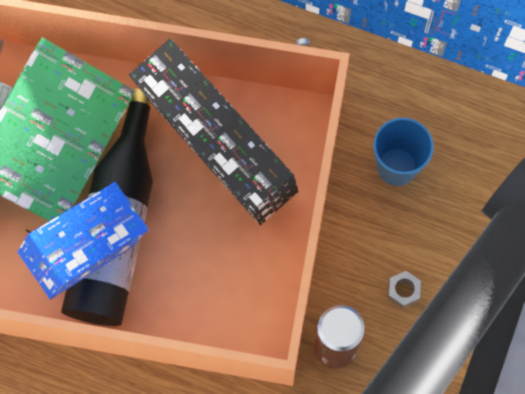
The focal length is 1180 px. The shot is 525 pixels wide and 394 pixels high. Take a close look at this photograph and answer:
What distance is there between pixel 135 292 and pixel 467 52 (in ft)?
2.349

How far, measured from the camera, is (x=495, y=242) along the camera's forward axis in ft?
3.754

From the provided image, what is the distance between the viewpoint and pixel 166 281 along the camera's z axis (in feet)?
4.922

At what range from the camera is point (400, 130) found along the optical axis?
4.929 feet

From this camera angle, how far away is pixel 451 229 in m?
1.520

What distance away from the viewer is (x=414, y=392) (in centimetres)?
103.0

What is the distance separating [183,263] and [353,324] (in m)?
0.265

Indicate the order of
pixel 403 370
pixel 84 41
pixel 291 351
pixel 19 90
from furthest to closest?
pixel 84 41, pixel 19 90, pixel 291 351, pixel 403 370

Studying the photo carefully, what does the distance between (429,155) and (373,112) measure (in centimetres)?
13.5

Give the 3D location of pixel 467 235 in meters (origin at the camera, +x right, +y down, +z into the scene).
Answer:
(0.263, 0.049, 1.518)

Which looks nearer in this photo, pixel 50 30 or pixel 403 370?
pixel 403 370

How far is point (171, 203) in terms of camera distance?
1531 mm

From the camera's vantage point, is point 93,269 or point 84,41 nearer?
point 93,269

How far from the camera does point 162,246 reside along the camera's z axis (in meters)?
1.514

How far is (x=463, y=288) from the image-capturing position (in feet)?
3.625

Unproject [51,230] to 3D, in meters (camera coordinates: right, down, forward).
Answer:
(-0.240, 0.038, 1.344)

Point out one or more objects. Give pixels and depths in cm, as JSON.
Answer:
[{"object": "nut", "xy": [408, 280], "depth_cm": 148.6}, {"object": "cup", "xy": [402, 150], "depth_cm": 154.9}]

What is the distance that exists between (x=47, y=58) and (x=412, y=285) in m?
0.536
